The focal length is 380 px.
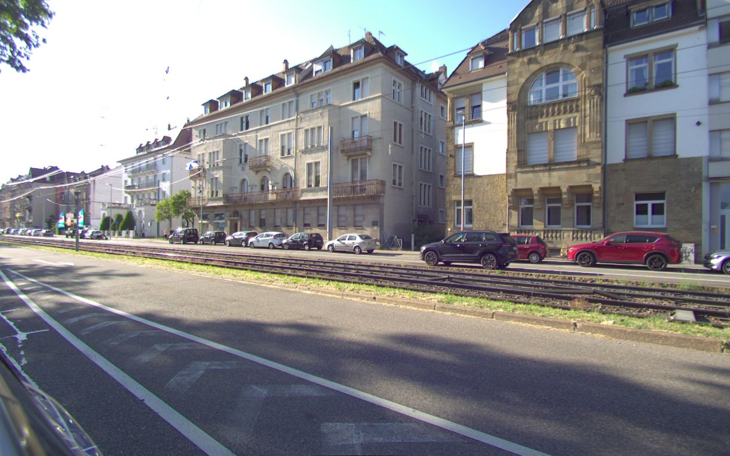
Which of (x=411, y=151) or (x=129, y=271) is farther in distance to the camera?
(x=411, y=151)

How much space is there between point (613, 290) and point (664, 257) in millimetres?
9549

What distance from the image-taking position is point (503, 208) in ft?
82.3

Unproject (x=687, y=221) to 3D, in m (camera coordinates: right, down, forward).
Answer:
(16.70, -0.26, 19.31)

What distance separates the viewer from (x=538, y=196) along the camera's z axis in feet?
75.4

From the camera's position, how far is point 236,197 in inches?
1711

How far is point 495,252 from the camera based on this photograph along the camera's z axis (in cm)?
1526

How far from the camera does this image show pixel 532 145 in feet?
76.6

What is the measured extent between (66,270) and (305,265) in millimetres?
8783

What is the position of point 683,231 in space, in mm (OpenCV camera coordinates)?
(16550, 215, 19353)

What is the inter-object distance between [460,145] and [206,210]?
34.9 meters

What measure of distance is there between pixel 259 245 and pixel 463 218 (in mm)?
17882

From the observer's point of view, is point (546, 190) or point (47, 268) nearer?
point (47, 268)

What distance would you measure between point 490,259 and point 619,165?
38.4ft

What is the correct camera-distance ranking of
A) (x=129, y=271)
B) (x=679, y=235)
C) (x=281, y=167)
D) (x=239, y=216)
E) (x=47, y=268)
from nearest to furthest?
1. (x=129, y=271)
2. (x=47, y=268)
3. (x=679, y=235)
4. (x=281, y=167)
5. (x=239, y=216)

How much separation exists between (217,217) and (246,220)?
635 centimetres

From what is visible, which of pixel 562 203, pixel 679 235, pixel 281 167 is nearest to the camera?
pixel 679 235

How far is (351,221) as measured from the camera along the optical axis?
33458mm

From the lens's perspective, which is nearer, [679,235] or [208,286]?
[208,286]

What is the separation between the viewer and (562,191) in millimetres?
22636

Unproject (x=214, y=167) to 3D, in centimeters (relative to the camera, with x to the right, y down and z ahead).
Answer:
(-1785, -716, 4664)

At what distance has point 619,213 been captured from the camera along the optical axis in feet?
69.2

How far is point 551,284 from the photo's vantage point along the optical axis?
1173 cm
